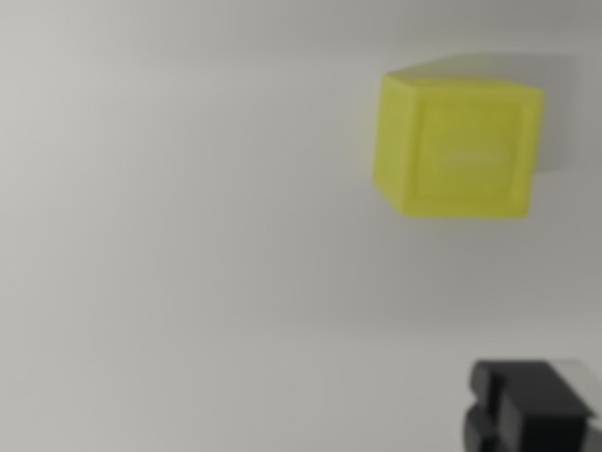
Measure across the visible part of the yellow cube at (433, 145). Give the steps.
True size ≈ 6.6 cm
Edges: (379, 141), (536, 154)
Apparent size = √((536 - 379)² + (154 - 141)²) = 158 px
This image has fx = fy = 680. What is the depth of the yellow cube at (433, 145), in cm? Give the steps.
Depth = focal length · true size / apparent size = 680 · 6.6 / 158 = 28.4 cm
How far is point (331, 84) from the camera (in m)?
0.33
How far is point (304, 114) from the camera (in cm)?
33.6
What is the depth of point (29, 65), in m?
0.33
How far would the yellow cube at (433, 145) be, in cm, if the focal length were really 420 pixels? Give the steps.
Depth = focal length · true size / apparent size = 420 · 6.6 / 158 = 17.5 cm
